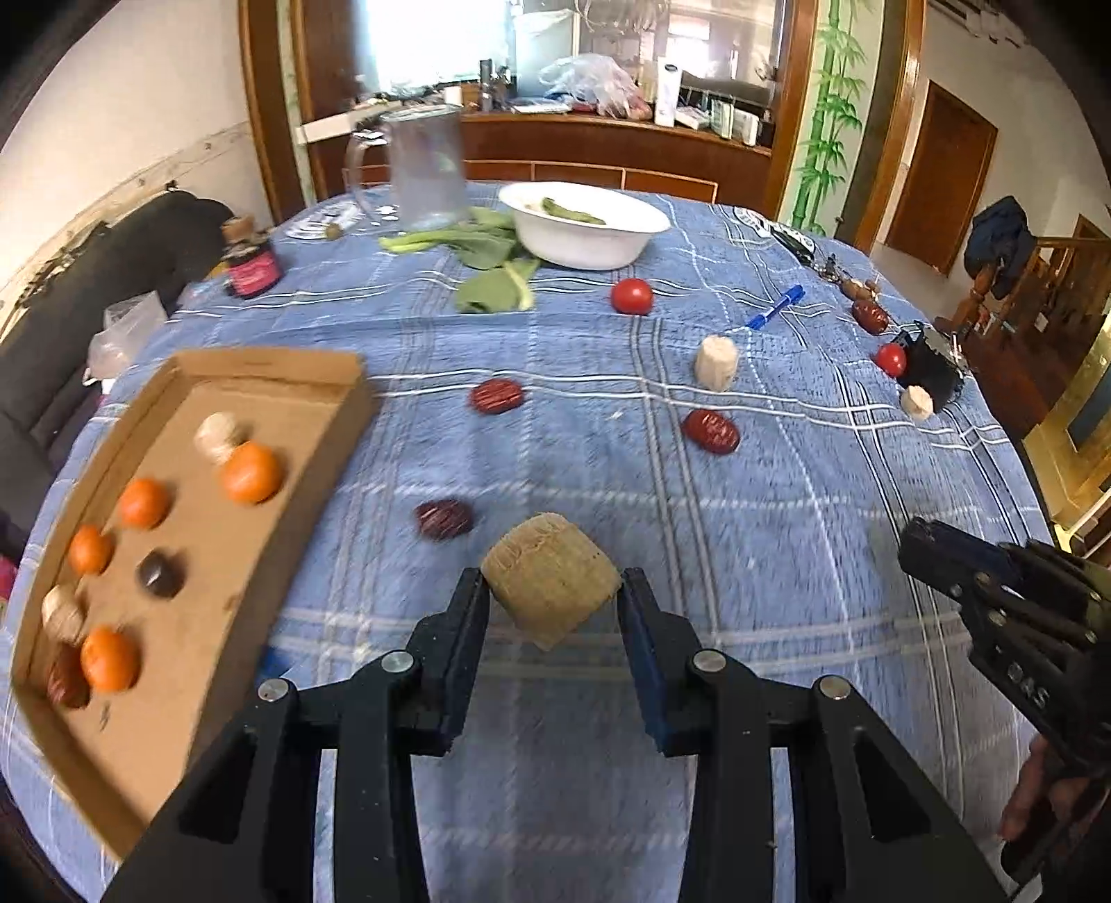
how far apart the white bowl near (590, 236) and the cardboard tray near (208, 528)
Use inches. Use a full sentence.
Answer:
The direct distance between the white bowl near (590, 236) and the cardboard tray near (208, 528) works out to 13.0 inches.
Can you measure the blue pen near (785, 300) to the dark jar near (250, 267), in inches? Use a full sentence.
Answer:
Going straight from the blue pen near (785, 300) to the dark jar near (250, 267) covers 20.7 inches.
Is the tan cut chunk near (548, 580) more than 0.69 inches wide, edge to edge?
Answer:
yes
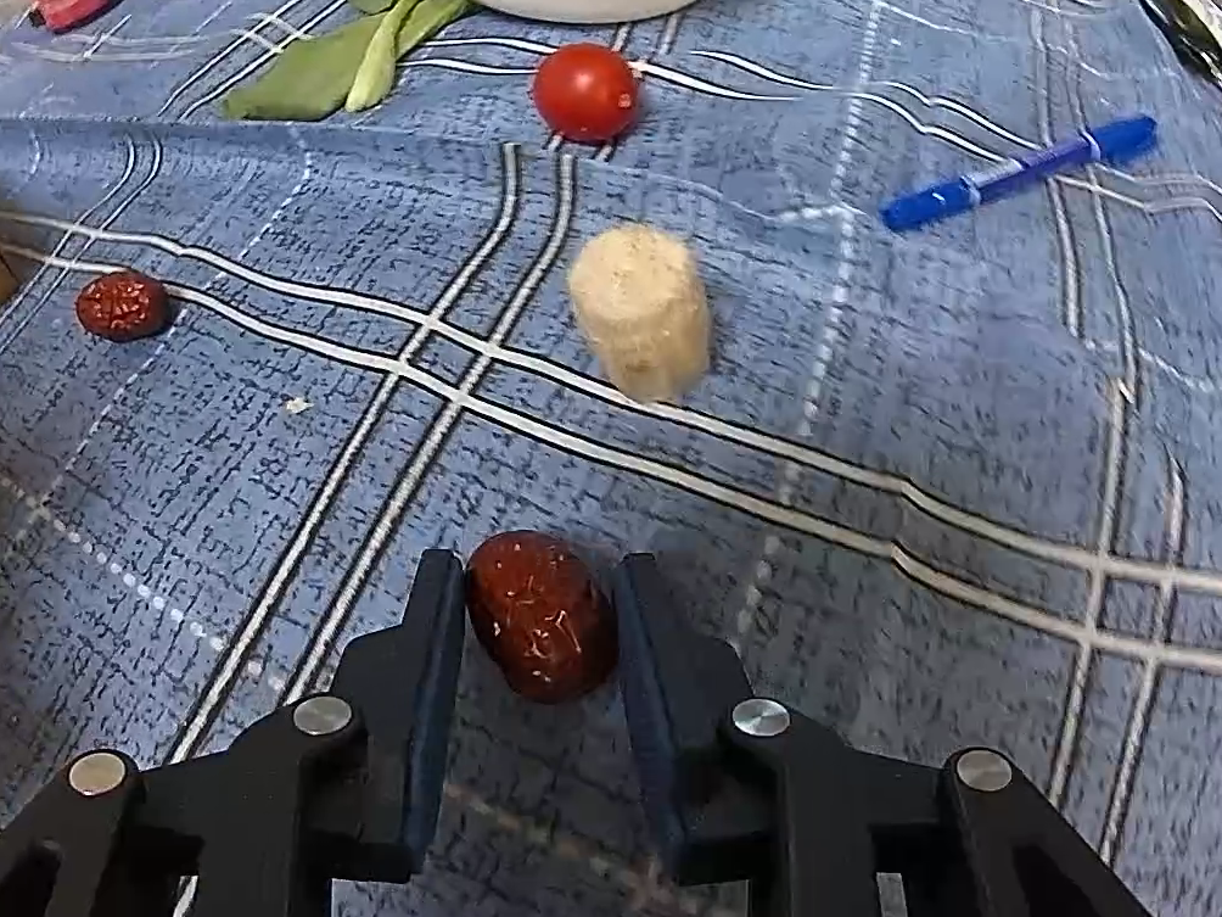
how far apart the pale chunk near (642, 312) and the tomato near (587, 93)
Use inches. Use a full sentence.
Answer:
The direct distance between the pale chunk near (642, 312) and the tomato near (587, 93) works out to 3.6 inches.
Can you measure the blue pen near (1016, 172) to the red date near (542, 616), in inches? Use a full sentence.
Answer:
Going straight from the blue pen near (1016, 172) to the red date near (542, 616) covers 7.1 inches.
